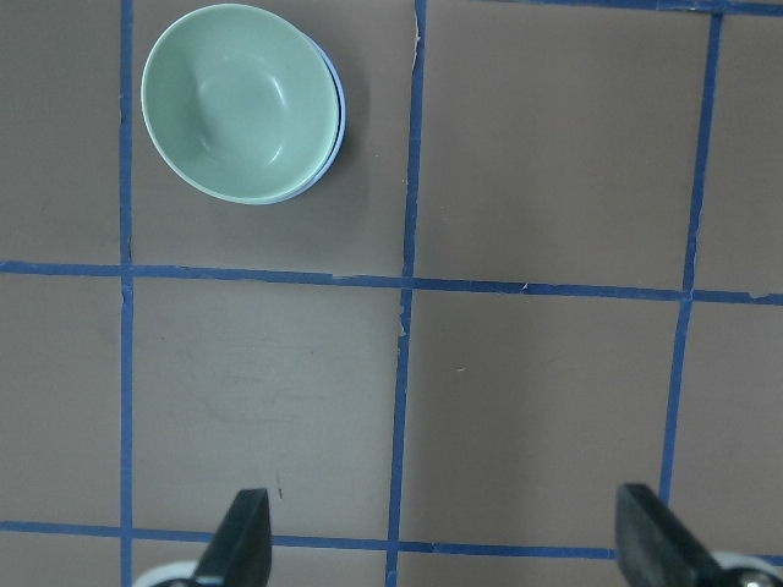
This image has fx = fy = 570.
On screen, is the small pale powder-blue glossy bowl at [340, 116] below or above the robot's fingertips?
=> above
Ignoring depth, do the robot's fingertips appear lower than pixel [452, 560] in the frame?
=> no
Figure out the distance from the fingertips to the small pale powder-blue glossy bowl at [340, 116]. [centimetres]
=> 33.8
